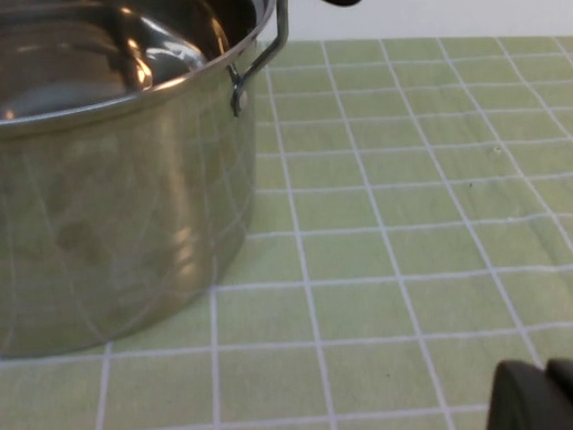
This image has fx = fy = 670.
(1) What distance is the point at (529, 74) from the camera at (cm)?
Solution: 51.2 cm
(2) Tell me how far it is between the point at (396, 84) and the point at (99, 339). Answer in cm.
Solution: 29.6 cm
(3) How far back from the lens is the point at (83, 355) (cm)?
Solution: 30.3 cm
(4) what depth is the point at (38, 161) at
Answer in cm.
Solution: 23.5 cm
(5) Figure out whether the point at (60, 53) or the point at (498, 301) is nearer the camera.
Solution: the point at (498, 301)
